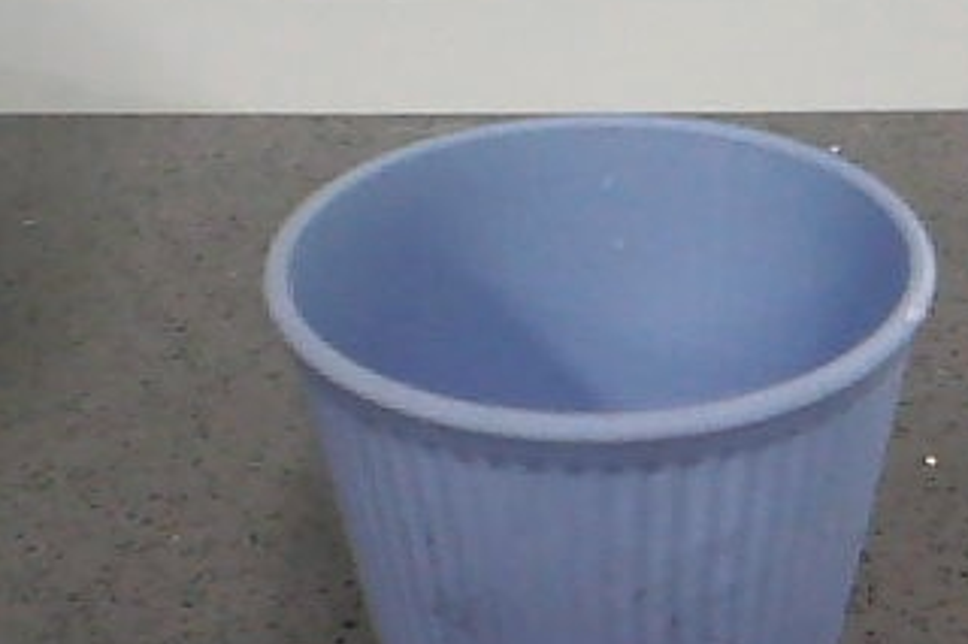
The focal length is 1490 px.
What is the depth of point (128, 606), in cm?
29.4
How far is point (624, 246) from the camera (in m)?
0.22
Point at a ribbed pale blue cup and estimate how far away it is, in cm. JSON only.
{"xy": [606, 349], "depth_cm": 22.1}
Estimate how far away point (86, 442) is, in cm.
34.1
